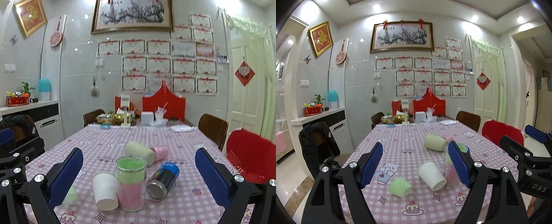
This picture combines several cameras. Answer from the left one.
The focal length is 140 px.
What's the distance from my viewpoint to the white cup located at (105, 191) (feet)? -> 0.9
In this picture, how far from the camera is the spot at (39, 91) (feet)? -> 4.7
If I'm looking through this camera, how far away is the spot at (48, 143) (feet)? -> 4.5
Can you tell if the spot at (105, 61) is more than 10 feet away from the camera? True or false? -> False.
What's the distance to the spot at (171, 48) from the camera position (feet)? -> 4.6
